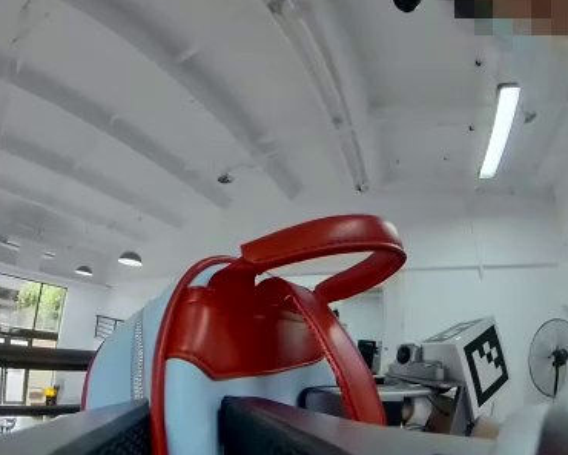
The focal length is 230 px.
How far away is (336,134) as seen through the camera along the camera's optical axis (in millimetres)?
1442

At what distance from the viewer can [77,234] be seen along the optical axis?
2458 mm

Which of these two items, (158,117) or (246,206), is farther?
(246,206)

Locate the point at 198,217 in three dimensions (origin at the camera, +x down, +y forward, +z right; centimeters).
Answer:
(-14.9, 270.5, -101.0)

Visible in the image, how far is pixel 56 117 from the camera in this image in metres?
1.155

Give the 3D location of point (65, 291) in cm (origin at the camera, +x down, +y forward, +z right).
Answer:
(91.7, 261.5, -361.4)

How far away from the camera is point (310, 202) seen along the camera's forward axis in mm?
2273

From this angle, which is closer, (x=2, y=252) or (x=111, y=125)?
(x=111, y=125)

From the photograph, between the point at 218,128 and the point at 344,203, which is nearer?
the point at 218,128

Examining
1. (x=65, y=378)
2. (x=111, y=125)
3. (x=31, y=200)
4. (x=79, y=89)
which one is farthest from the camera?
(x=65, y=378)

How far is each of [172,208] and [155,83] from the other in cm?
152.6

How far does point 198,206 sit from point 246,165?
3.015 ft

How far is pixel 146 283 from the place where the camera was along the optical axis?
2785 mm

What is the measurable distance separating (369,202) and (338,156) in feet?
1.697

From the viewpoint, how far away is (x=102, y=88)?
112.8cm

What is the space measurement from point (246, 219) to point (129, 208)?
1.360 m

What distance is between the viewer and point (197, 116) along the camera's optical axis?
4.863ft

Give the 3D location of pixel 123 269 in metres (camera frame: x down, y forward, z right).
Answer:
(0.595, 3.058, -2.540)

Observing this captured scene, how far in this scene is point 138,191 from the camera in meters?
2.132

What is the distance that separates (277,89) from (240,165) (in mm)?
730

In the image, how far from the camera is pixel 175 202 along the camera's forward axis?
2380 mm

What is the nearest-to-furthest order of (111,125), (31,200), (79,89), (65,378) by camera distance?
(79,89)
(111,125)
(31,200)
(65,378)

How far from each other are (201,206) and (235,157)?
0.865 meters
